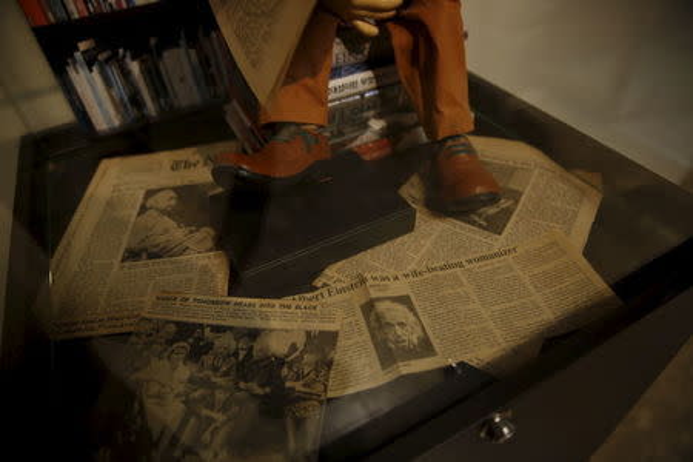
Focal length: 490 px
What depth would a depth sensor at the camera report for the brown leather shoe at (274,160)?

0.510 m.

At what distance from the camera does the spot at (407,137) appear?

0.635 m.

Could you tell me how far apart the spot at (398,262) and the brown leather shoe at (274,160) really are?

0.164 m.

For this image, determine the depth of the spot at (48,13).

0.559 m.

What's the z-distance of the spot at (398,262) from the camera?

0.492 m.

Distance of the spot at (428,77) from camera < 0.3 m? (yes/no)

No.

